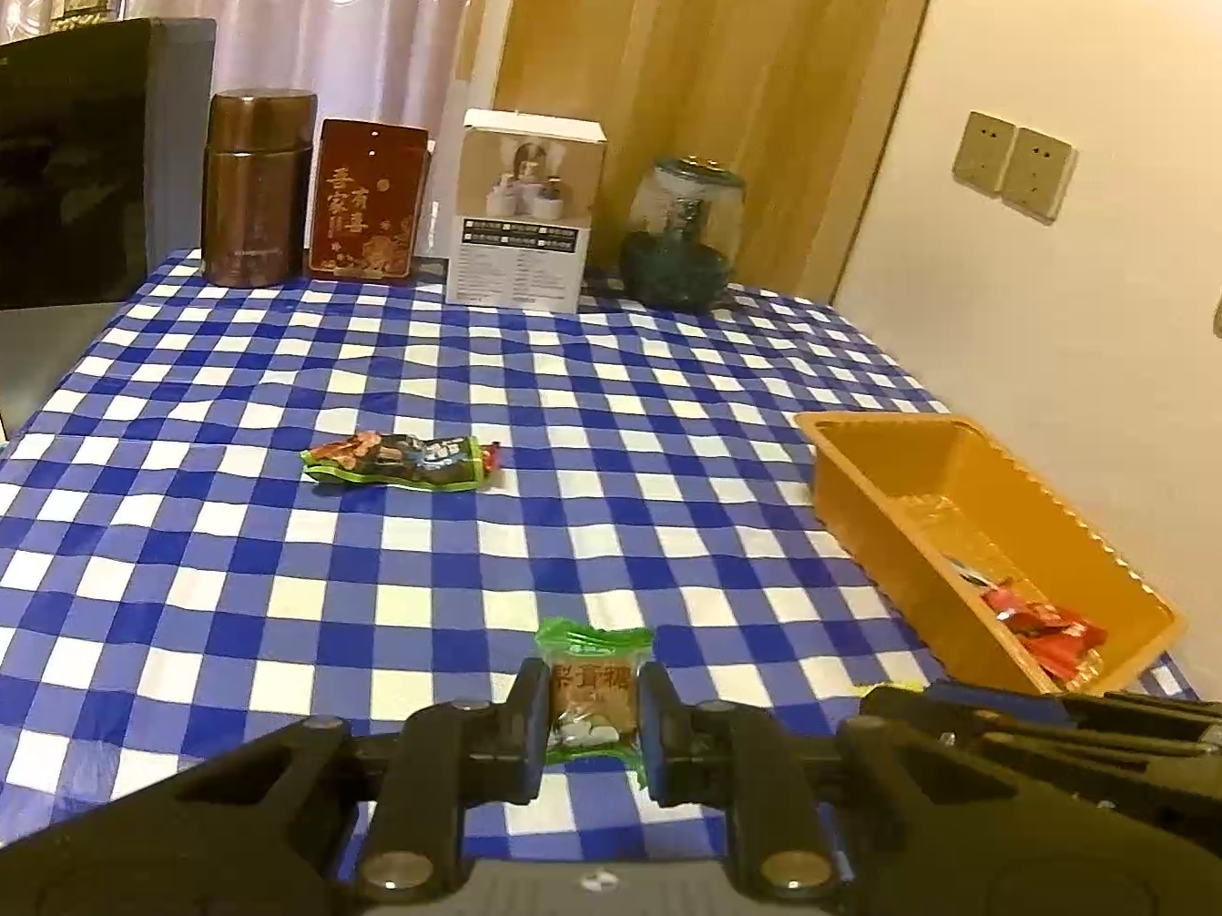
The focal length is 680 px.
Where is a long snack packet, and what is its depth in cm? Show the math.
Position in the image: (398, 460)
Edges: (301, 457), (497, 465)
Span in the image = sqrt((497 - 301)**2 + (465 - 457)**2) = 196 px
Actual span ~ 11.8 cm
Depth = focal length * actual span / span in the image = 680 * 11.8 / 196 = 40.9 cm
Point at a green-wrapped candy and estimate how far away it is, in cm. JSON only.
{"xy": [593, 694], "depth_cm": 13.7}
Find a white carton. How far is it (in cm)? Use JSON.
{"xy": [524, 210], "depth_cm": 58.1}
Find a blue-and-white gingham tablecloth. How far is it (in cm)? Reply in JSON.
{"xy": [250, 571], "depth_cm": 31.4}
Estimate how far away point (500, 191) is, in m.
0.566
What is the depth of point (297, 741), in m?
0.086
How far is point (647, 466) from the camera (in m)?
0.465
